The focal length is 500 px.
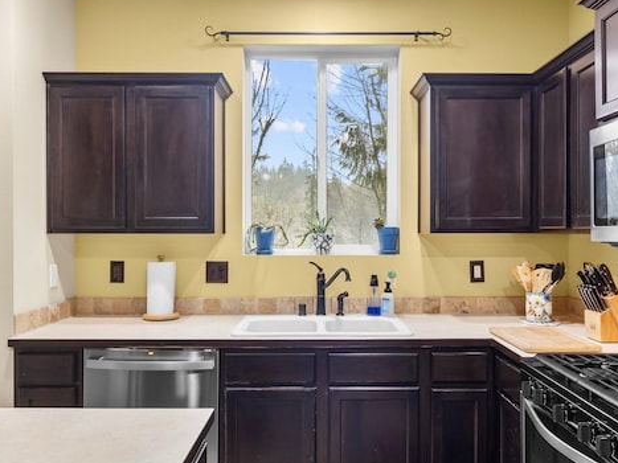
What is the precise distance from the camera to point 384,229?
2988 mm

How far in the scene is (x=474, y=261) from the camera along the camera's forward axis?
9.91 feet

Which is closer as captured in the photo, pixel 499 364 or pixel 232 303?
pixel 499 364

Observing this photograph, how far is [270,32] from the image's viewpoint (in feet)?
10.1

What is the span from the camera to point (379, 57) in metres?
3.17

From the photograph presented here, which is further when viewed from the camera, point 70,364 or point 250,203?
point 250,203

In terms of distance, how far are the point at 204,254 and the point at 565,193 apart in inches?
79.3

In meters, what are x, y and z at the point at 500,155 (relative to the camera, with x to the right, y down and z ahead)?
(1.04, -0.41, 2.70)

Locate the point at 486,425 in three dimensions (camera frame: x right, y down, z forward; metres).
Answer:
(0.84, 0.91, 2.31)

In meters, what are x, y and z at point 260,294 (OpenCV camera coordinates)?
(-0.29, 0.38, 3.03)

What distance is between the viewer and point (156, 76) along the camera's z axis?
107 inches

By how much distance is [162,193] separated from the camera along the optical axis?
273 centimetres

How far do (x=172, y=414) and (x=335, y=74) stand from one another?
2428 millimetres

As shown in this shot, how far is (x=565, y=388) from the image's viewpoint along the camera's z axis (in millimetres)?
1586

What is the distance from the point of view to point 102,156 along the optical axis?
2.75 meters

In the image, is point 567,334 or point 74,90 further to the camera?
point 74,90

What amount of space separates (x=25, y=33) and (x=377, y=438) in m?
2.65

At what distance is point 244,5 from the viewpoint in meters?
3.10

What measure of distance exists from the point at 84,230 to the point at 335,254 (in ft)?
4.68

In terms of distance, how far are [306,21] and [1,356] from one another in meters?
2.45

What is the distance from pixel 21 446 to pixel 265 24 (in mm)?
2649
